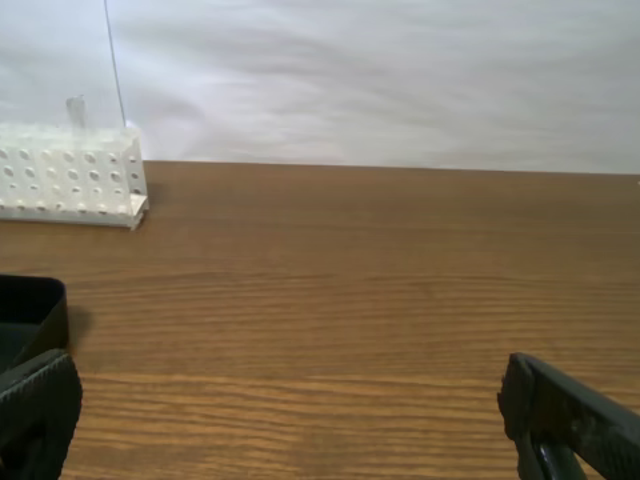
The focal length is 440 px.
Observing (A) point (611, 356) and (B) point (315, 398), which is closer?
(B) point (315, 398)

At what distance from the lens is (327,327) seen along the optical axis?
1.167 ft

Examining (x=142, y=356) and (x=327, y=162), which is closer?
(x=142, y=356)

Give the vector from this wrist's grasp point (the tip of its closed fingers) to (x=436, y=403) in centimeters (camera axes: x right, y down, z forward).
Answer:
(8.6, 8.0, 20.3)

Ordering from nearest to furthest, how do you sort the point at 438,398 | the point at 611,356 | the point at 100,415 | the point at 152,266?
the point at 100,415
the point at 438,398
the point at 611,356
the point at 152,266

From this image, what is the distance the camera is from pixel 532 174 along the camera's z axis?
65.3 cm

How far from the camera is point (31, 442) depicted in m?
0.079

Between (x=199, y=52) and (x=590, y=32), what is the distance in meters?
0.484

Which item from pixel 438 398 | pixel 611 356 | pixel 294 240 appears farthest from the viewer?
pixel 294 240

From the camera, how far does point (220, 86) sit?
0.565 m

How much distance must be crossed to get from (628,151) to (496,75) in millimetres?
240

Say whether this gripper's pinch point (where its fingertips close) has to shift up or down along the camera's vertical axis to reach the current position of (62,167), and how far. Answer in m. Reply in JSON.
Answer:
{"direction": "up", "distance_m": 0.105}

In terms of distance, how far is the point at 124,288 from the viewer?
375mm

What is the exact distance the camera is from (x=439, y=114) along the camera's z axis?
1.986ft

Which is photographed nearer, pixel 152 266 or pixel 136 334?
pixel 136 334

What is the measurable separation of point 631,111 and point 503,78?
190 millimetres

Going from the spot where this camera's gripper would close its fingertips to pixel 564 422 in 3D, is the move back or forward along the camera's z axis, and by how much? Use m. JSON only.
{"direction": "back", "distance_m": 0.021}

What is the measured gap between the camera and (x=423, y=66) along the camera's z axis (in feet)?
1.866

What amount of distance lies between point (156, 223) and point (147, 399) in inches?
9.26

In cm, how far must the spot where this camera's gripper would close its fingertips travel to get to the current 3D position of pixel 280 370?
22.5

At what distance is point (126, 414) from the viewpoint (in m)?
0.272

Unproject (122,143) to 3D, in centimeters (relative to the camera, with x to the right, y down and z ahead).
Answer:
(-20.2, -9.9, 43.1)

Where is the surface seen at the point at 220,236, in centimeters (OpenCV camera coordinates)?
(-10.5, -0.3, 45.6)

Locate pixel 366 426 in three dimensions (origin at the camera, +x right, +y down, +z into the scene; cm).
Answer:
(2.9, 12.0, 28.1)

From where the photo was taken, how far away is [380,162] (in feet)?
2.095

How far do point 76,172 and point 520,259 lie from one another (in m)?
0.462
